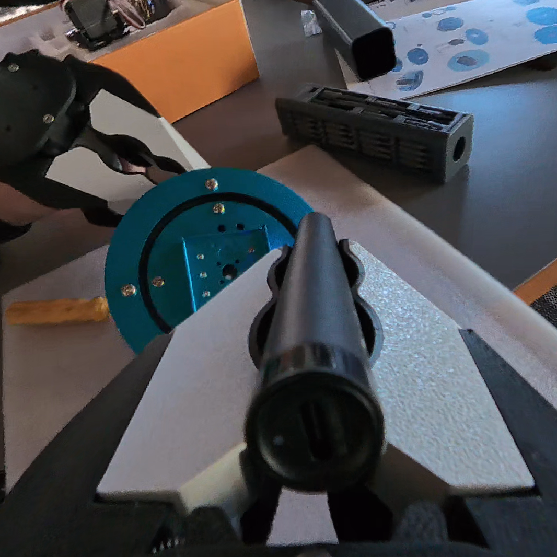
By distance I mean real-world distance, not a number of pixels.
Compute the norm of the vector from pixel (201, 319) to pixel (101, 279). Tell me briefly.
Around 25.4cm, point to point.
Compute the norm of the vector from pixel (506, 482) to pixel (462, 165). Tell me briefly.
Around 29.9cm, point to point.
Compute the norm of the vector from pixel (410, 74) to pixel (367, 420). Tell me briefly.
Around 45.3cm, point to point.
